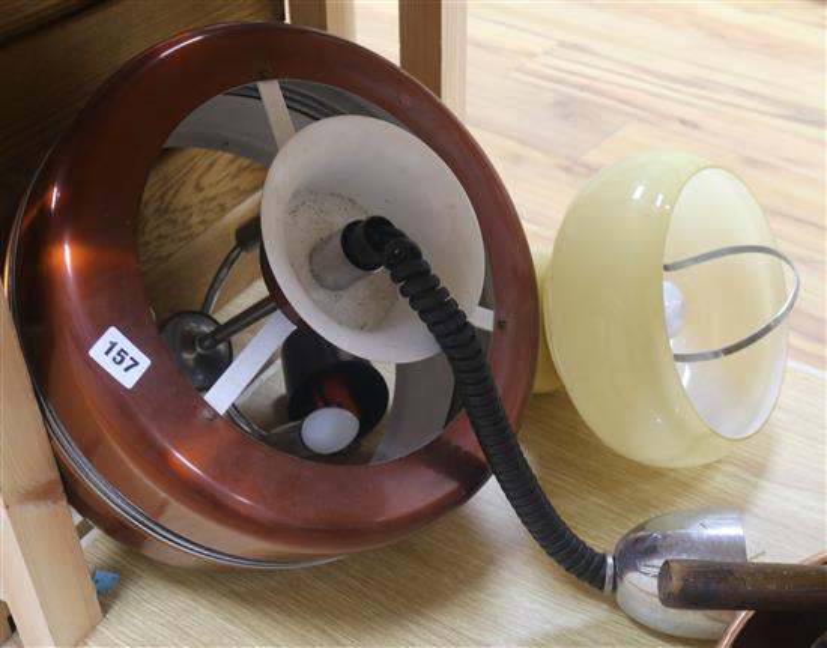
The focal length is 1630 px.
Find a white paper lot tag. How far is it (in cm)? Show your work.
Pixel: (119, 358)
Endpoints: (99, 337), (140, 376)
Size in the image = √((140 - 99)² + (376 - 337)²) = 57 px
Physical size ≈ 4.3 cm
Distance = focal length · physical size / size in the image = 1630 · 4.3 / 57 = 123.0 cm
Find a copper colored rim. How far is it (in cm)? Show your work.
Pixel: (166, 406)
Endpoints: (139, 59), (324, 555)
Size in the image = √((324 - 139)² + (555 - 59)²) = 529 px
Physical size ≈ 41.7 cm
Distance = focal length · physical size / size in the image = 1630 · 41.7 / 529 = 128.5 cm
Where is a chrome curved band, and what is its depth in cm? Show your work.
Pixel: (766, 325)
Endpoints: (702, 361), (766, 247)
Size in the image = √((766 - 702)² + (361 - 247)²) = 131 px
Physical size ≈ 11.8 cm
Distance = focal length · physical size / size in the image = 1630 · 11.8 / 131 = 146.8 cm
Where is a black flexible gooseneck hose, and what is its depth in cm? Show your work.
Pixel: (474, 388)
Endpoints: (372, 217), (594, 587)
Size in the image = √((594 - 372)² + (587 - 217)²) = 431 px
Physical size ≈ 35.4 cm
Distance = focal length · physical size / size in the image = 1630 · 35.4 / 431 = 133.9 cm
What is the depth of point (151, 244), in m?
1.630
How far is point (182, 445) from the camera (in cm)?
125.5
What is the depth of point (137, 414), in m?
1.244
